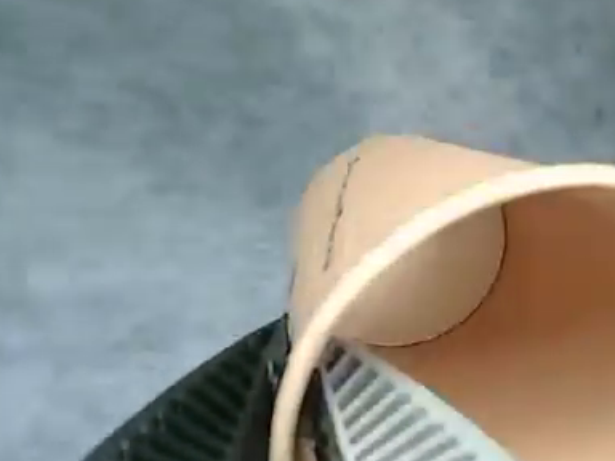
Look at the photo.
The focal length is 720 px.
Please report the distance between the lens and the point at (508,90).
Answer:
22.0 cm.
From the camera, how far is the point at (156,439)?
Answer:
10.1 cm.
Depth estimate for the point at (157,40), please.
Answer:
23.2 cm.
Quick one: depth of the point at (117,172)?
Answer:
24.0 cm.
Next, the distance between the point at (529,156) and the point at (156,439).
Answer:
16.0 cm.
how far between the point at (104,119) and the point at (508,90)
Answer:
12.9 cm.
